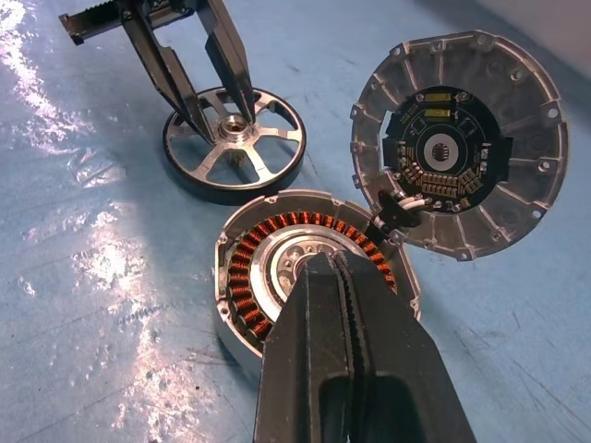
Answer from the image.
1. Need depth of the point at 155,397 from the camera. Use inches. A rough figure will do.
It's 6 in away.
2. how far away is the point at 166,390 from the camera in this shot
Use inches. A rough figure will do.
It's about 6 in away.
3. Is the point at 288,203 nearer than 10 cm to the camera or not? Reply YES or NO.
NO
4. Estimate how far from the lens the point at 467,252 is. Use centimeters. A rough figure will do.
It's 15 cm away.
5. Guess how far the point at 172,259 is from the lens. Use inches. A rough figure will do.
It's 7 in away.
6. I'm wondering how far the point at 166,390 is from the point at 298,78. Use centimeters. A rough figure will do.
26 cm
